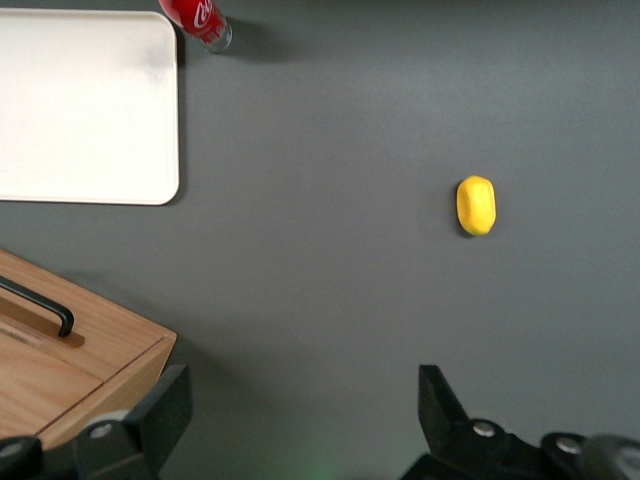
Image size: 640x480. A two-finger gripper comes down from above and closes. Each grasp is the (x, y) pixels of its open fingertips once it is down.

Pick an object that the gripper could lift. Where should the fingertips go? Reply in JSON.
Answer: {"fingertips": [[450, 207], [496, 204]]}

